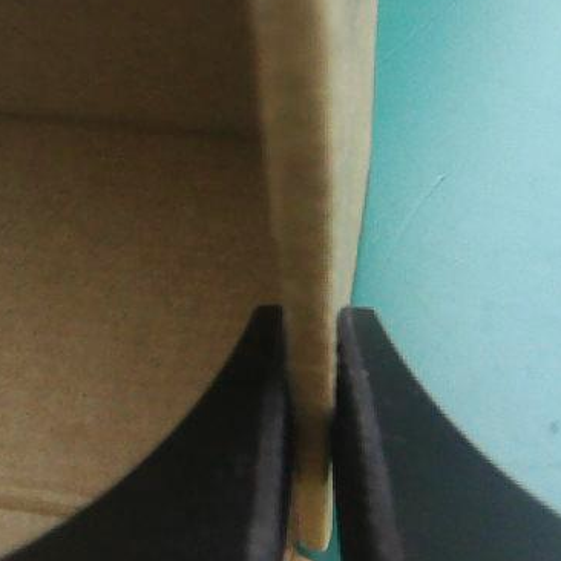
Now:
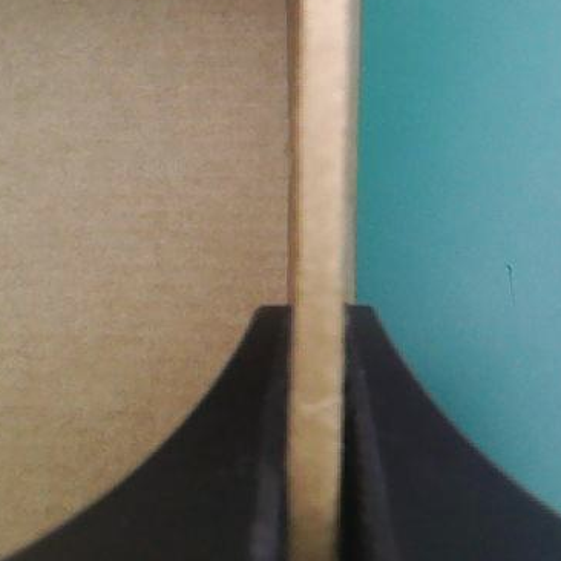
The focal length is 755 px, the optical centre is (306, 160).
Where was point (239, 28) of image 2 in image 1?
out of view
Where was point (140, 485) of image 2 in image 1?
on the gripper
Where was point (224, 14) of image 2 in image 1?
out of view
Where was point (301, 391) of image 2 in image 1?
moved
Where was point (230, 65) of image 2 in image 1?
out of view
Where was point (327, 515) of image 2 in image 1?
moved
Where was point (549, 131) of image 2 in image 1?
out of view
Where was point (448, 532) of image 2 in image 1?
on the gripper
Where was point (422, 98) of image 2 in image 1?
out of view
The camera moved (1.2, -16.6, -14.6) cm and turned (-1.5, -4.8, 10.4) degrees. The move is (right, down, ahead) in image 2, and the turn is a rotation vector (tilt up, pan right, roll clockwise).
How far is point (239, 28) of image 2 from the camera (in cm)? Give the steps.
In image 1: out of view, so can't triangulate
Depth: about 18.0 cm
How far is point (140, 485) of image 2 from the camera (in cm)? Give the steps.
In image 1: it moves with the camera, so can't triangulate
Depth: about 7.1 cm
